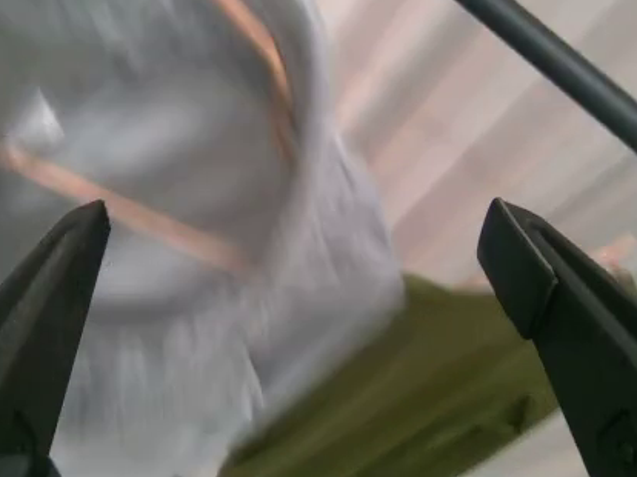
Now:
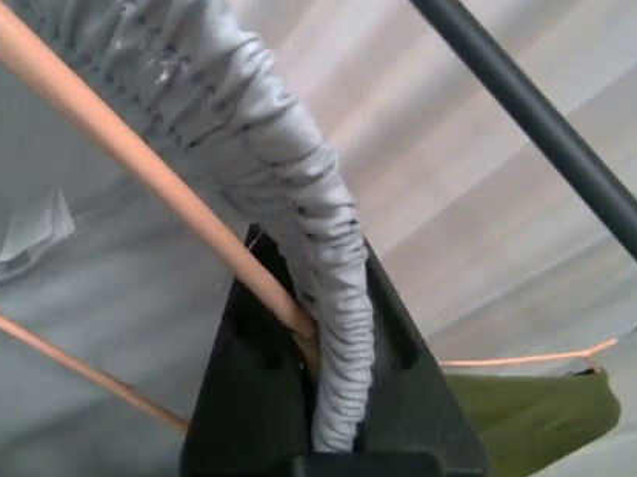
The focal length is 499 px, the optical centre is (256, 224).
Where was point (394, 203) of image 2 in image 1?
[414, 160]
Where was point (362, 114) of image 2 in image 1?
[370, 77]
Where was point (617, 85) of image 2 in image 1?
[622, 4]
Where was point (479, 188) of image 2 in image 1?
[496, 131]
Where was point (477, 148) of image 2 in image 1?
[489, 91]
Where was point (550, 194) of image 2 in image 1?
[568, 126]
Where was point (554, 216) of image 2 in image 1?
[576, 146]
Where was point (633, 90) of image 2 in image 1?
out of view
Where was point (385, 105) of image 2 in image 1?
[391, 64]
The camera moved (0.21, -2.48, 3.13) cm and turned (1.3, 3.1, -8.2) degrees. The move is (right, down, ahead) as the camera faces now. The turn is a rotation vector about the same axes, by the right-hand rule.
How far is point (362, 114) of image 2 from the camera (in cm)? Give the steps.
In image 1: (370, 77)
Lens distortion: small
Without the rotation = (370, 77) rotated by (-1.3, -3.1, 8.2) degrees = (360, 106)
Disparity in y = 106 - 114 = -8 px, too small to triangulate
Depth: about 105.8 cm
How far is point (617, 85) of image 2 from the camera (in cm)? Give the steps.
In image 1: (622, 4)
Lens distortion: too large to triangulate
Depth: about 79.6 cm
